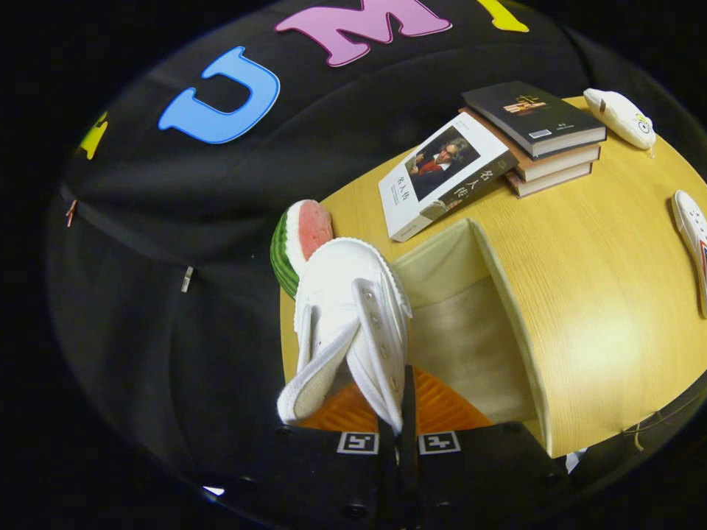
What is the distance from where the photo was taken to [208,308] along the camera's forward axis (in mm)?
865

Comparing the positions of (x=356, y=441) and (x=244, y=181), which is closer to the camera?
(x=356, y=441)

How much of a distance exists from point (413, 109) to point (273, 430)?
30.11 inches

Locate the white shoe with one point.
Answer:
[352,324]

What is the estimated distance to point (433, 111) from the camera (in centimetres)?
53.9

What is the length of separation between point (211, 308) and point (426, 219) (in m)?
0.918

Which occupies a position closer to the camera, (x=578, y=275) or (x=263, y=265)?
(x=578, y=275)

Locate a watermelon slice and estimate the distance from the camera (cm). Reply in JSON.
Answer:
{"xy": [293, 238], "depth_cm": 47.1}

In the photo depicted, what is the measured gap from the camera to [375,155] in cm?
67.1

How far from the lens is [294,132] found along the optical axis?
0.570 m

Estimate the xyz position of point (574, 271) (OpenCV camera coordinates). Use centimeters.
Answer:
(31.3, 0.8, 23.9)

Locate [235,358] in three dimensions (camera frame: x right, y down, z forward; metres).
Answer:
(-0.499, 0.416, 0.827)

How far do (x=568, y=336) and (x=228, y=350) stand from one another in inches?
41.44

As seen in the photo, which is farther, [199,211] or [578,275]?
[199,211]

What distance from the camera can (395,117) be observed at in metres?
0.557

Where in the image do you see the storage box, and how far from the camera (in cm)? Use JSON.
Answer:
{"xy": [468, 334], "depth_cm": 30.9}

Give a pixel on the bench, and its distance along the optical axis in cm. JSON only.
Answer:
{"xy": [363, 210], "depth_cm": 57.6}

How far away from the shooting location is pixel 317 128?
22.41 inches

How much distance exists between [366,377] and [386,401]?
16mm

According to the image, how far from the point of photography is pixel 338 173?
70.9 cm

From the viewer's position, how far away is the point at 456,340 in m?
0.317
